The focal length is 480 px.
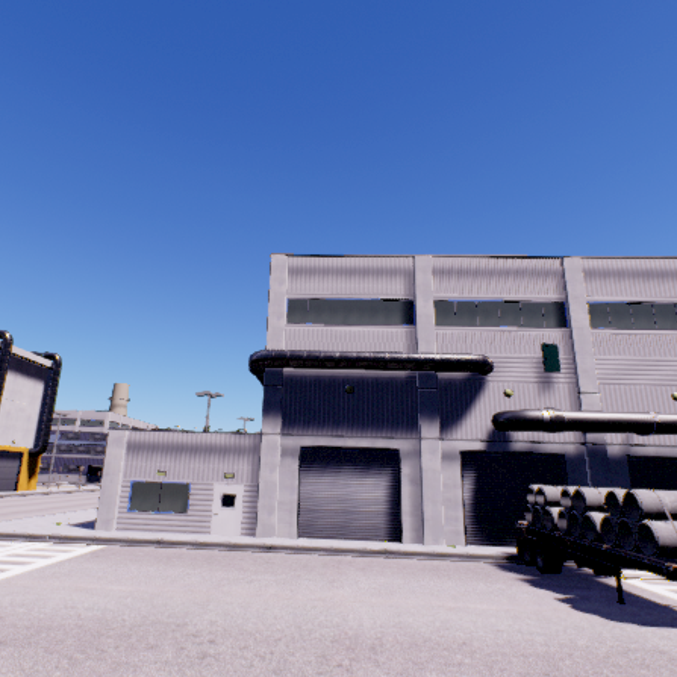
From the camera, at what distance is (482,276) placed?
90.0 ft

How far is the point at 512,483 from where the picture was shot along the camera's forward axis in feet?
81.2

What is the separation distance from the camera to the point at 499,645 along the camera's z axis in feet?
33.9

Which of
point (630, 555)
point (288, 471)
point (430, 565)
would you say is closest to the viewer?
point (630, 555)

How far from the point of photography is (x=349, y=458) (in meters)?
24.8

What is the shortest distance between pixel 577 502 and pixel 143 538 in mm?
17400

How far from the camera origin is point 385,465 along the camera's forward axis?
976 inches

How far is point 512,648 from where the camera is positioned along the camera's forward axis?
10.2 m

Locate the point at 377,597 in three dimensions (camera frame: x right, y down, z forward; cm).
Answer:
(105, 729, 1383)

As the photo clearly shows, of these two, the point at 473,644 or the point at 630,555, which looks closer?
the point at 473,644

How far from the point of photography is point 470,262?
90.6ft

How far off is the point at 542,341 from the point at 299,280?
43.9ft

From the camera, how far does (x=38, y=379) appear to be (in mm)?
57170

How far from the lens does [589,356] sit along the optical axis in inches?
1028

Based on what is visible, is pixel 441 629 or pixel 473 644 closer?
pixel 473 644

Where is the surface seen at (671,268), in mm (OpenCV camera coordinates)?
(17848, -3751, 27799)

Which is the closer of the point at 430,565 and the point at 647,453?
the point at 430,565

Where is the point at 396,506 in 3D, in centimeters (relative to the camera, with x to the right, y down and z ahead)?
(274, 831, 2429)

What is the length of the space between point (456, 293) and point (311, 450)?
11.6 meters

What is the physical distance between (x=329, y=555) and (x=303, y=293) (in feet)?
43.8

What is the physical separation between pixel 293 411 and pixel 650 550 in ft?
52.1

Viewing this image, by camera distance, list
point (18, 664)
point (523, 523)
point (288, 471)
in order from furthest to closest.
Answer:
point (288, 471) > point (523, 523) > point (18, 664)

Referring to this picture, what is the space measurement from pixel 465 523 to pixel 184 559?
13.5m
